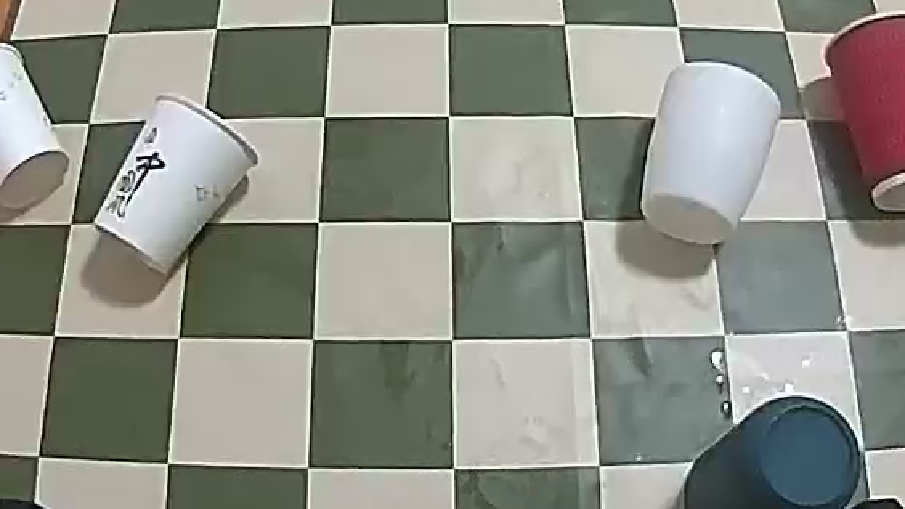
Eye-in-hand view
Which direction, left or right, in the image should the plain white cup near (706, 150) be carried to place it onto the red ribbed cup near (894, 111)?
Right.
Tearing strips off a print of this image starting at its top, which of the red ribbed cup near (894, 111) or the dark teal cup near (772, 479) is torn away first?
The red ribbed cup.
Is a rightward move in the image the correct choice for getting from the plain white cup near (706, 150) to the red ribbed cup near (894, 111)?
Yes.
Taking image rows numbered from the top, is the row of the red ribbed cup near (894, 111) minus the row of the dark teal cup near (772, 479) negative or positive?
Negative.
